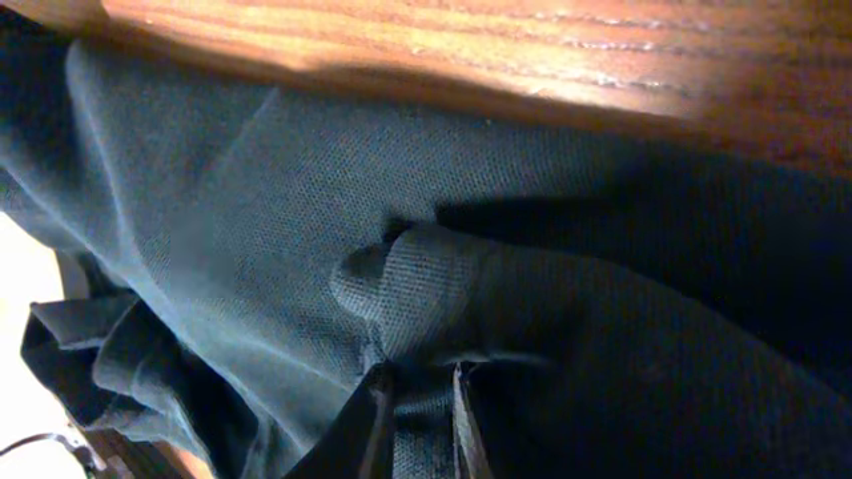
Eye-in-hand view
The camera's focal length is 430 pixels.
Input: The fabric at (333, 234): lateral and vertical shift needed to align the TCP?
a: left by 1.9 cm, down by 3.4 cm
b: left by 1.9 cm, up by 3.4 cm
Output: b
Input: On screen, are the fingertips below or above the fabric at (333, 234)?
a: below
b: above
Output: a
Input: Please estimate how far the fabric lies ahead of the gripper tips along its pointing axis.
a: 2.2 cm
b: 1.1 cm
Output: b
